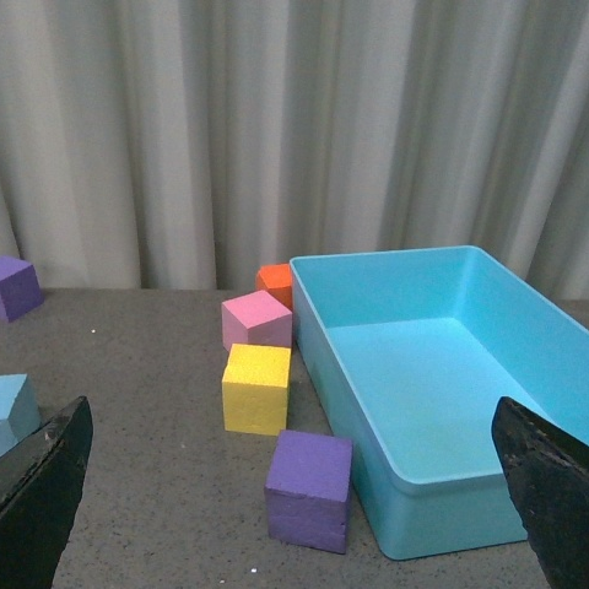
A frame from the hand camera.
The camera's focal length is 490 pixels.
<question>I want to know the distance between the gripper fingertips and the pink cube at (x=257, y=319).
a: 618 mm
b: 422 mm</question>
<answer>b</answer>
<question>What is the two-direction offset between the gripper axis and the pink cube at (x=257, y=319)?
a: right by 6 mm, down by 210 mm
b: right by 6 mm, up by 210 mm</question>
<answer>a</answer>
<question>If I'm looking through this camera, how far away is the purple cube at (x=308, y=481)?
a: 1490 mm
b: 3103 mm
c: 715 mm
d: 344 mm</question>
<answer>d</answer>
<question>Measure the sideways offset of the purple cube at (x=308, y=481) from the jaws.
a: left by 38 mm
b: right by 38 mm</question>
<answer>b</answer>
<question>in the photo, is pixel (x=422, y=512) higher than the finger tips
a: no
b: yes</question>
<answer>a</answer>
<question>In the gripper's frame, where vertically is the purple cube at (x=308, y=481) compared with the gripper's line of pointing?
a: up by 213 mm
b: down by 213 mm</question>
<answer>b</answer>
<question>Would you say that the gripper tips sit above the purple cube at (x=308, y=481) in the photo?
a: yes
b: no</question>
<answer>a</answer>
